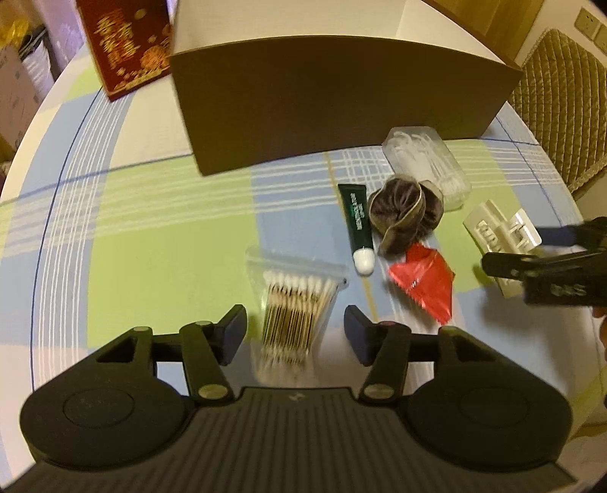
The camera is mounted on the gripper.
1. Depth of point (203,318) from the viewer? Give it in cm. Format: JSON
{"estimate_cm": 17.9}
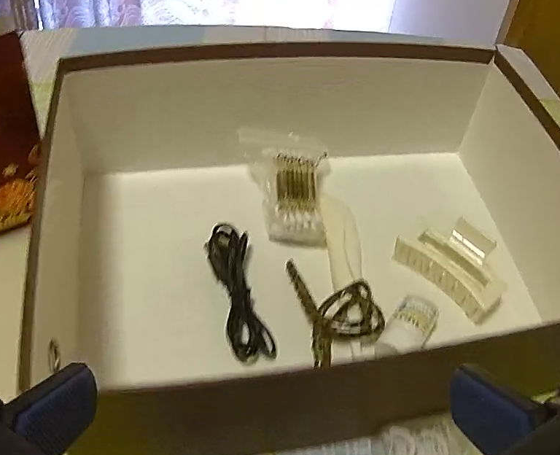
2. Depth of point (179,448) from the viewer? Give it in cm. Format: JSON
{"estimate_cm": 26.0}
